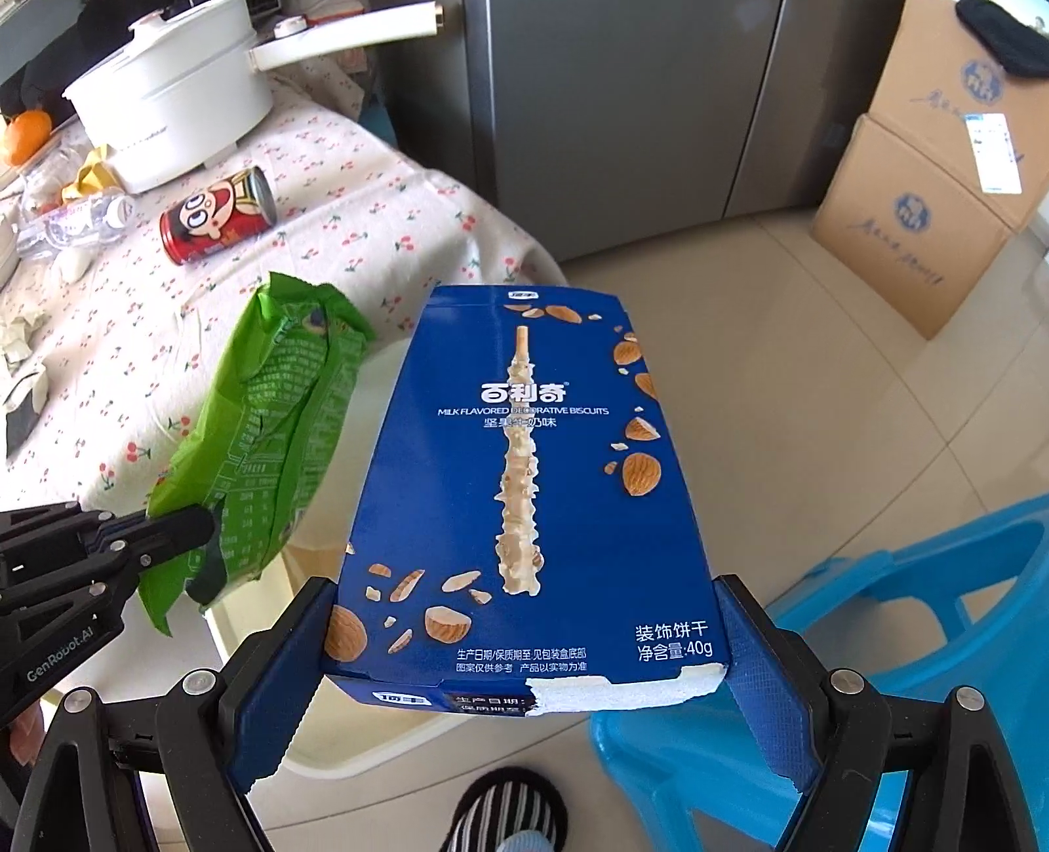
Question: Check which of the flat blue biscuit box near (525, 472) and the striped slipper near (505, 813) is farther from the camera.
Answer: the striped slipper

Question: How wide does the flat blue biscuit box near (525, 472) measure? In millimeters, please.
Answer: approximately 92 mm

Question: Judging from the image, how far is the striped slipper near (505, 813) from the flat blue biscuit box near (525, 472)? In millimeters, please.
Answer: approximately 381 mm

